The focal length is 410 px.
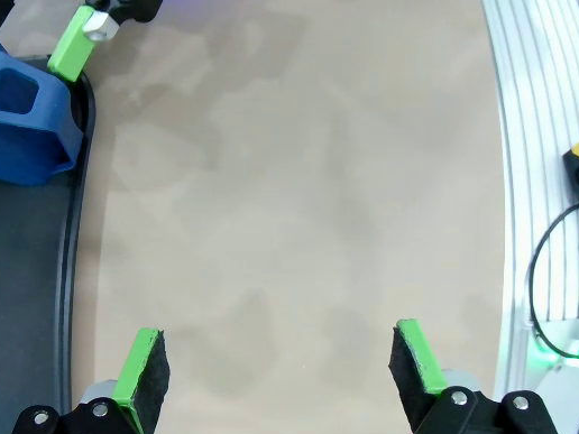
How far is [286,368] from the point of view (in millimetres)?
253

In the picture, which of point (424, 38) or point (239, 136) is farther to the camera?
point (424, 38)

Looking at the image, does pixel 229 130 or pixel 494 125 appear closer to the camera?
pixel 229 130

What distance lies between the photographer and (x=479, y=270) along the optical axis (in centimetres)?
27.6

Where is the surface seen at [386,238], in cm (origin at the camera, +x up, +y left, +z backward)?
(-1.4, -6.6, -27.3)

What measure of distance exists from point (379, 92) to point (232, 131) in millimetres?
113

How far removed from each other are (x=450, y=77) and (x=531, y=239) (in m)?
0.256

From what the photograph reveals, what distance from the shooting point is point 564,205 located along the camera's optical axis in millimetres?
449

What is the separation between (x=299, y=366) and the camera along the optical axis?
25.4cm

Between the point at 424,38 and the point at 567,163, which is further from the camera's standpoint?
the point at 567,163

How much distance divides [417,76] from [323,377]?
0.233 metres

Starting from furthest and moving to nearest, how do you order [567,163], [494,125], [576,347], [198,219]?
[567,163]
[576,347]
[494,125]
[198,219]

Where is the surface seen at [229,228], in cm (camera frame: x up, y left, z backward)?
(-0.7, 3.9, -26.3)

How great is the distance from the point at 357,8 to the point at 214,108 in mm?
146

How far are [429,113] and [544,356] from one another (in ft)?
1.108

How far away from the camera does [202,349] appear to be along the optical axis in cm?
24.9

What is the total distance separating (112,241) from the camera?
0.254 metres

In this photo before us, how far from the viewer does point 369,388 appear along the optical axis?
0.839 feet

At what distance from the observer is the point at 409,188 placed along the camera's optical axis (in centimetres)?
28.0

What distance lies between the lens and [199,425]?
241mm

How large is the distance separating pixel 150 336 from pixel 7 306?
19.0 cm

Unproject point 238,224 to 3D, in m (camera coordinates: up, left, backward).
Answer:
(-0.005, 0.033, -0.264)

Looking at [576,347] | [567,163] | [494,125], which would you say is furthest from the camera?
[567,163]
